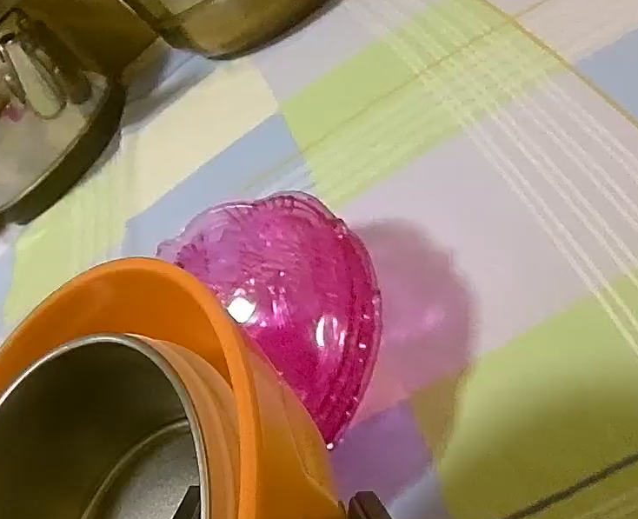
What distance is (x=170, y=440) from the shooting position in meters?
0.17

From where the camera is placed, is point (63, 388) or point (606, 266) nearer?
point (63, 388)

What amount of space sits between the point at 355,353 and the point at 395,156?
0.593 ft

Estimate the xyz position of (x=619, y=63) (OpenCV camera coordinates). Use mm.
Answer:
(185, -124, 356)

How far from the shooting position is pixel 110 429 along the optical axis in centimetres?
16.6

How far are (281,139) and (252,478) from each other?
0.43 meters

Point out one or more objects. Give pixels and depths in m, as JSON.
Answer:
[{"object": "steel kettle", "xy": [14, 115], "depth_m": 0.625}]

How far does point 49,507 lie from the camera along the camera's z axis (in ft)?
0.54

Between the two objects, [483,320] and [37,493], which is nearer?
[37,493]

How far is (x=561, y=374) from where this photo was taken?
28.3 cm

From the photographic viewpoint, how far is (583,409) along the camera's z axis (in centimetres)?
26.9

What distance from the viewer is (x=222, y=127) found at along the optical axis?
1.853 feet

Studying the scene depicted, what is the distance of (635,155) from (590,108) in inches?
1.83

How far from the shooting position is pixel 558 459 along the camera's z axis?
26.2cm

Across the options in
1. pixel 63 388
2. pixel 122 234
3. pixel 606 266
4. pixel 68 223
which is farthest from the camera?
pixel 68 223

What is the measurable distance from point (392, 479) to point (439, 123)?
22.9cm

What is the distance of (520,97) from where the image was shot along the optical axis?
15.19 inches

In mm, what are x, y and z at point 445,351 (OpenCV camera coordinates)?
(65, 46, 326)
